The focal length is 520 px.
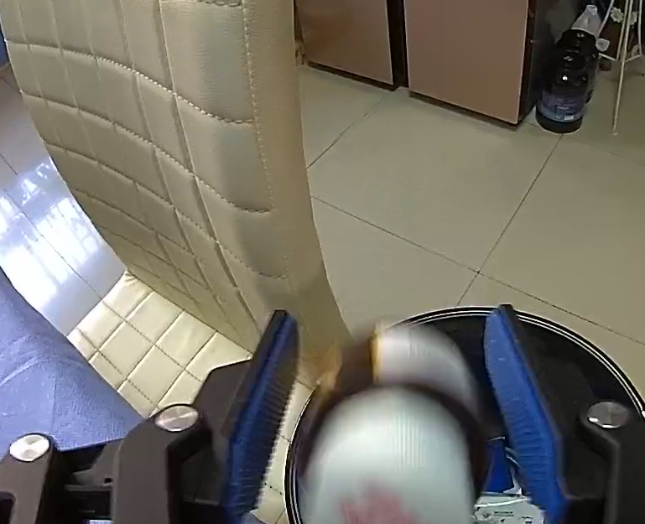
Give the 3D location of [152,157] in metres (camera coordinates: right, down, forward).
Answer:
(-0.135, -0.078, 0.385)

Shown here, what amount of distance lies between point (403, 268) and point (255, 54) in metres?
0.995

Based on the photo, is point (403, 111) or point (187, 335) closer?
point (187, 335)

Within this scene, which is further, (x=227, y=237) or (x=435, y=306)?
(x=435, y=306)

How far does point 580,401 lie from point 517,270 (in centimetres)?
113.3

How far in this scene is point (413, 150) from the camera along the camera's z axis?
56.97 inches

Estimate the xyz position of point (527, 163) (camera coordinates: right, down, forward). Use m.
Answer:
(0.570, -0.270, 1.342)

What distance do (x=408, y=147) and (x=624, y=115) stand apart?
28.84 inches

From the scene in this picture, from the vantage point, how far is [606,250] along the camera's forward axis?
1123mm

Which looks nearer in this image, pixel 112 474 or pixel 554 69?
pixel 112 474

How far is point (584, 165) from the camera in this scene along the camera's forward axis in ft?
4.280

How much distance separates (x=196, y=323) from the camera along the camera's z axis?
659 millimetres

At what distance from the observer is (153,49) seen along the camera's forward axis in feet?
0.926

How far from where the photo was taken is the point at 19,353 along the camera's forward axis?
0.288 metres

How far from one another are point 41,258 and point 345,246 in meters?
0.985

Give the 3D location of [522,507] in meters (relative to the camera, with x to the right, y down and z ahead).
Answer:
(0.160, 0.216, 0.381)

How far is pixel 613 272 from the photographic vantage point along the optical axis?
1.079 metres

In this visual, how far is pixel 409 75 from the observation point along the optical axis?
5.023ft

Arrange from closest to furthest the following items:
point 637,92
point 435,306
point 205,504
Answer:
point 205,504, point 435,306, point 637,92

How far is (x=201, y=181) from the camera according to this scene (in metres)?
0.337

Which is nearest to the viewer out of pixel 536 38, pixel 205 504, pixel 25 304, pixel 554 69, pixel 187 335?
pixel 205 504

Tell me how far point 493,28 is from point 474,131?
1.106ft

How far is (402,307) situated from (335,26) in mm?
982
